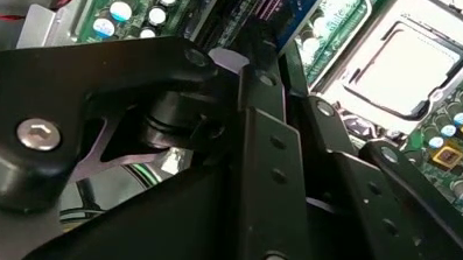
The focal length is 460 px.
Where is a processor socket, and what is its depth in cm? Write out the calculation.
Pixel: (415, 49)
Opposite edges: (361, 117), (451, 7)
Span in pixels = √((451 - 361)² + (117 - 7)²) = 142 px
Actual span ≈ 5.5 cm
Distance = focal length × actual span / span in pixels = 460 × 5.5 / 142 = 17.8 cm
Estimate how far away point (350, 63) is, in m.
0.179
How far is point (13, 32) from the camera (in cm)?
19.4
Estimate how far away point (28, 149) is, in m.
0.070
